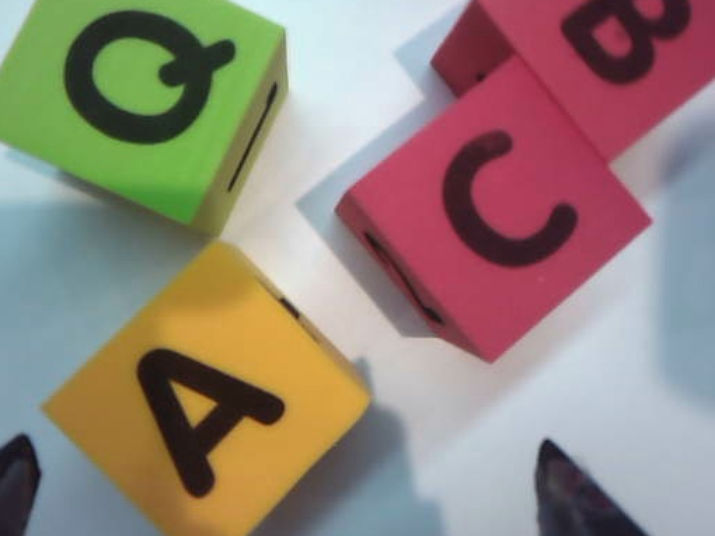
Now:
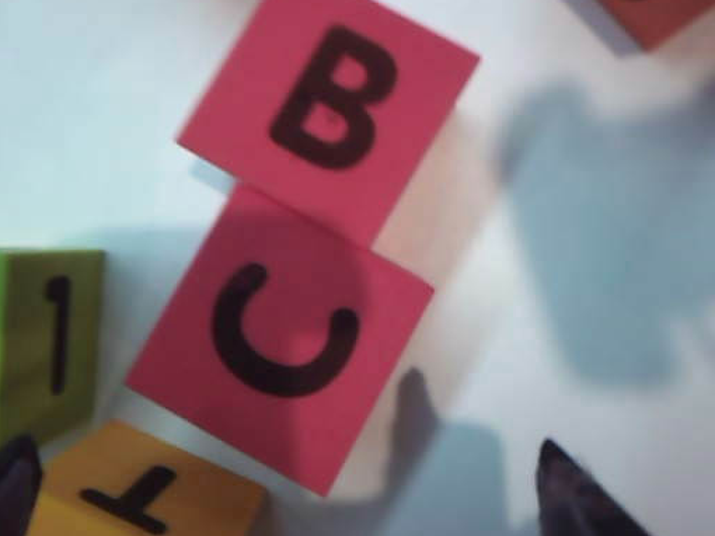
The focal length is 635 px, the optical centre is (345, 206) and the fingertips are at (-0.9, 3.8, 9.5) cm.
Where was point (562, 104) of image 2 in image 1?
out of view
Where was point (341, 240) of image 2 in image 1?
[588, 146]
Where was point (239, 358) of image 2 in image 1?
[460, 209]
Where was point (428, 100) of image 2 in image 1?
[705, 56]
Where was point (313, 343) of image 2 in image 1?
[529, 224]
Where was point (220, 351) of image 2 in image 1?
[445, 197]
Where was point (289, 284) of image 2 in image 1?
[528, 164]
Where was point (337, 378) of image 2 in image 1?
[538, 264]
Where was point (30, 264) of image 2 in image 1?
[281, 55]
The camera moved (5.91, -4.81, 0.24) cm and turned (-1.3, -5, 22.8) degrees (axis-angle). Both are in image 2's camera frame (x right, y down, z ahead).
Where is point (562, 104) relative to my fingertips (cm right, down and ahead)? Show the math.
Same point in image 1: out of view, so can't triangulate
Depth ≈ 19.0 cm
Right of the camera = (x − centre x) × depth ÷ focal length = (562 − 345) × 19.0 ÷ 635 = 6.5 cm
Down from the camera = (y − centre y) × depth ÷ focal length = (104 − 206) × 19.0 ÷ 635 = -3.1 cm
Offset = (right, down, depth) − fingertips = (6.5, -3.1, 19.0) − (-0.9, 3.8, 9.5) = (7.4, -6.9, 9.5) cm
Would closing now pinch that exact spot? no
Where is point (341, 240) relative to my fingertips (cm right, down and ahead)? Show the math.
Same point in image 1: (588, 146)
Lens distortion: small
With the camera's turn undone = (588, 146) rotated by (1.3, 5, -22.8) degrees = (606, 25)
Parallax in x = 606 − 341 = 265 px
Pixels from centre = 606 − 345 = 261 px
Depth = (focal length × move right − pixels from centre × move ahead) ÷ parallax = (635 × 5.91 − 261 × 0.24) ÷ 265 = (3752.85 − 62.64) ÷ 265 = 3690.21 ÷ 265 = 13.9 cm
Right of the camera = (x − centre x) × depth ÷ focal length = (341 − 345) × 13.9 ÷ 635 = -0.1 cm
Down from the camera = (y − centre y) × depth ÷ focal length = (240 − 206) × 13.9 ÷ 635 = 0.7 cm
Offset = (right, down, depth) − fingertips = (-0.1, 0.7, 13.9) − (-0.9, 3.8, 9.5) = (0.8, -3.1, 4.4) cm
Would closing now pinch that exact spot? no
